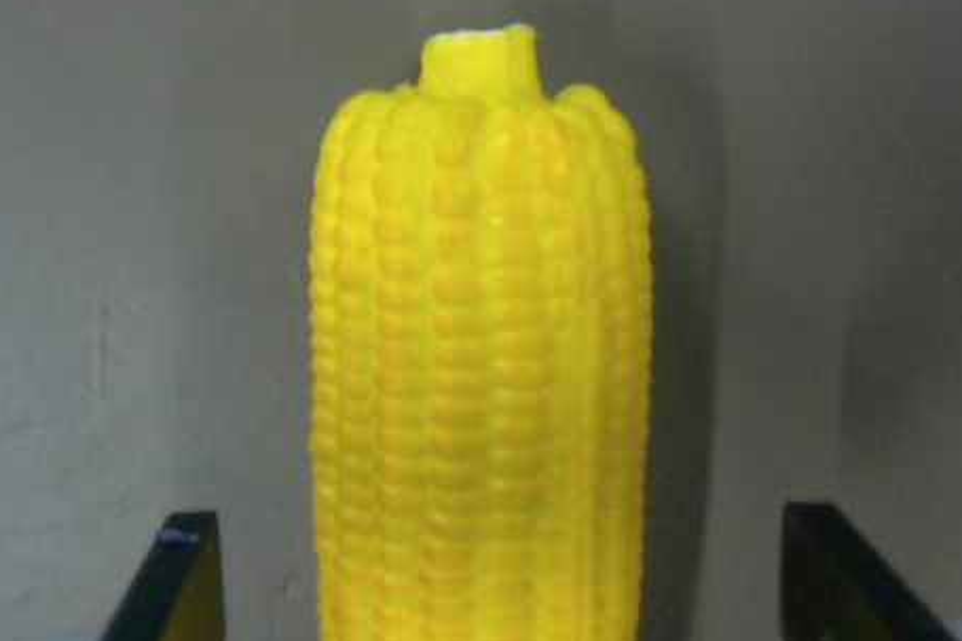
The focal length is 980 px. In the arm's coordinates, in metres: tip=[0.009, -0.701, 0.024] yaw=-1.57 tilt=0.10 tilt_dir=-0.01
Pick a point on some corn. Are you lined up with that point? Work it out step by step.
Corn: pixel (483, 276)
Going straight down, the gripper lands at: (495, 536)
Gap right in the picture: about -0.002 m
Gap up in the picture: about 0.045 m
Picture right, in the arm's axes = (cos(yaw), sin(yaw)) = (cos(-1.57), sin(-1.57)) = (0.001, -1.000)
Picture up, in the arm's axes = (-sin(yaw), cos(yaw)) = (1.000, 0.001)
Move = gap right * picture right + gap up * picture up = -0.002 * (0.001, -1.000) + 0.045 * (1.000, 0.001) = (0.045, 0.002) m
Goal = tip + move = (0.009, -0.701) + (0.045, 0.002) = (0.054, -0.699) m
Length of the move = sqrt(0.045^2 + 0.002^2) = 0.045 m
Lined up (within 0.02 m)? 0.045 >= 0.02, so no
